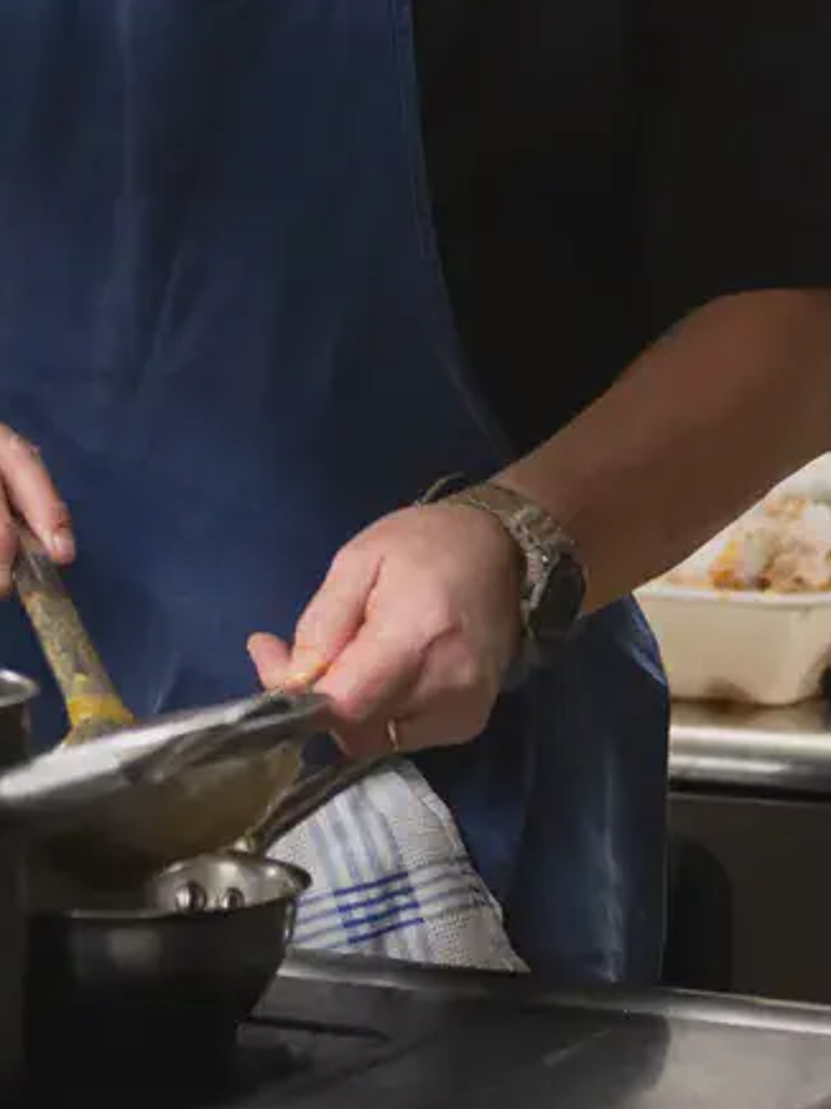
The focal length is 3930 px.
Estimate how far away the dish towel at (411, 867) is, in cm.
190.9
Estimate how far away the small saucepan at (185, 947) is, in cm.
130.5
